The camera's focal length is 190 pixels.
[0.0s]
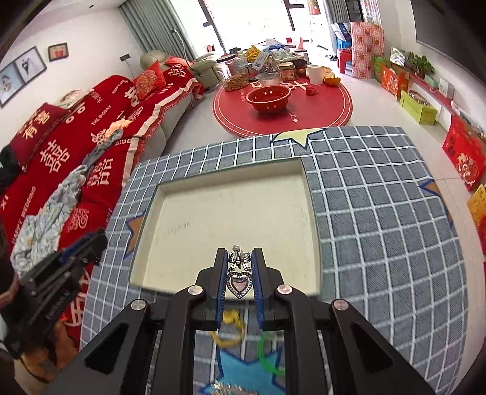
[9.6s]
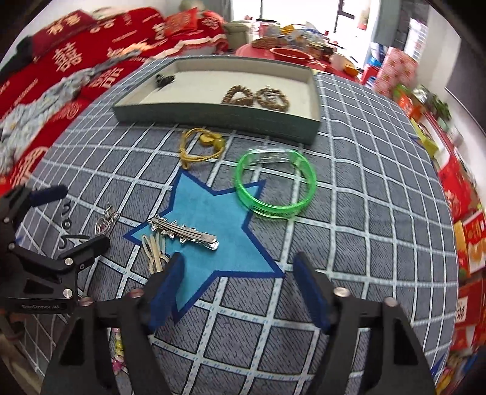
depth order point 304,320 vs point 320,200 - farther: point 320,200
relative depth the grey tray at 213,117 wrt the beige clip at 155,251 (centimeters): 5.9
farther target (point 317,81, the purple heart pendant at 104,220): point 317,81
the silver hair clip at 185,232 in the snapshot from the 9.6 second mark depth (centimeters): 14.1
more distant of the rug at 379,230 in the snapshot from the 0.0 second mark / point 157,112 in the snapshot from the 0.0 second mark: point 157,112 in the snapshot from the 0.0 second mark
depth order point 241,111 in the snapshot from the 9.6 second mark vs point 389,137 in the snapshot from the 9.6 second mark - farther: point 389,137 in the snapshot from the 9.6 second mark
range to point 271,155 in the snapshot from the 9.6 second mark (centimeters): 18.1
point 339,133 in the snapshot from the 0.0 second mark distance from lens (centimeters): 33.4
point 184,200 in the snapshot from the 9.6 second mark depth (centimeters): 16.1
